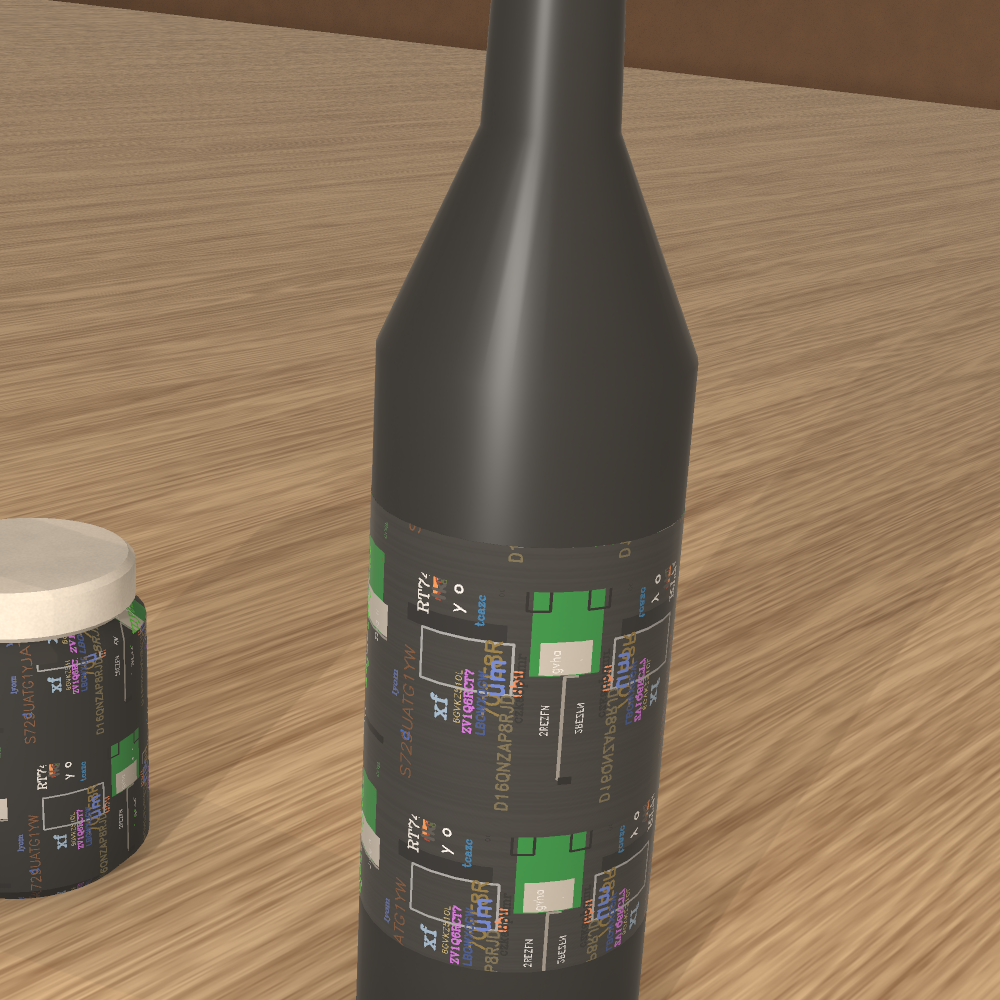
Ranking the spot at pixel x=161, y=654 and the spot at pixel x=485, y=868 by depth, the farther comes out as the spot at pixel x=161, y=654.
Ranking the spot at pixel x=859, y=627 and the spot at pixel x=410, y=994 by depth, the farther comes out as the spot at pixel x=859, y=627.
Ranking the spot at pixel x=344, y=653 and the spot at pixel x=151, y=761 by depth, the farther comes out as the spot at pixel x=344, y=653.
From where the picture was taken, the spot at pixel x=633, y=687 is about 39.2 centimeters away.
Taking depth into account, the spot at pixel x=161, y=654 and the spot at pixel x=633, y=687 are 31.7 centimeters apart.
